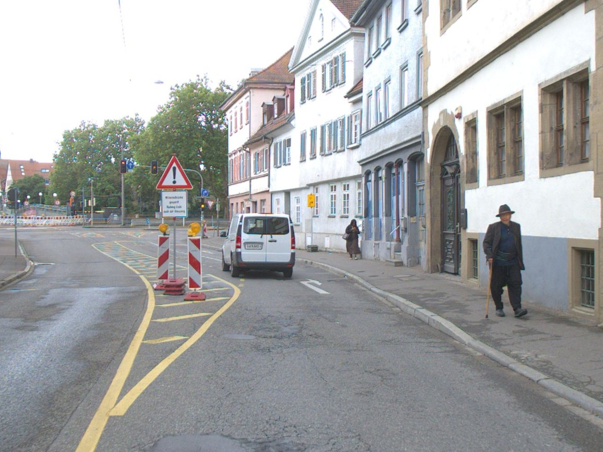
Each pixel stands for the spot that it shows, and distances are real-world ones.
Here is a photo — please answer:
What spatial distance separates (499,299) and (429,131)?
9.62 meters

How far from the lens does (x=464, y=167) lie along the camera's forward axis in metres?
17.7

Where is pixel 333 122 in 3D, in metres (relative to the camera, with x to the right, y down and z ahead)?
(1.64, -5.05, 38.38)

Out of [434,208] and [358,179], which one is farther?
[358,179]

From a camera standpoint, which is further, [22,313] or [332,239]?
[332,239]

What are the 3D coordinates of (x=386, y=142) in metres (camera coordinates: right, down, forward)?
(3.11, -2.92, 27.31)

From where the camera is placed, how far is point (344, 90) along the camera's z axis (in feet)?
122

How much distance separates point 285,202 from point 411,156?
24.7 m

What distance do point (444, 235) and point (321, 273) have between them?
5.98 m

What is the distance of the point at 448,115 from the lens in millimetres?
18891

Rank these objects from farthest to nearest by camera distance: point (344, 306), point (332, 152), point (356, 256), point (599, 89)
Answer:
point (332, 152) → point (356, 256) → point (344, 306) → point (599, 89)

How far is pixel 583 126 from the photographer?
11785mm

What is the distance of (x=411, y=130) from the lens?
23.7 metres

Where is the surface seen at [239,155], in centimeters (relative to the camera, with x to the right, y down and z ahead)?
(-513, -553, 6126)

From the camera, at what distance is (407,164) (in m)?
24.2

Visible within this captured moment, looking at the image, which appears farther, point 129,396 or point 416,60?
point 416,60

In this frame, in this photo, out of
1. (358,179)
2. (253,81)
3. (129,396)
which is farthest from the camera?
(253,81)

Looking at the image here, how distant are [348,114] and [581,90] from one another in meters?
25.3

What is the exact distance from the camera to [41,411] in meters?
6.35

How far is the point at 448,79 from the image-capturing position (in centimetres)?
1889

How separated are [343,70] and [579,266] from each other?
2702 centimetres

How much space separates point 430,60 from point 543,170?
8619mm

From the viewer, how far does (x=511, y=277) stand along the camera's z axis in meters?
12.0
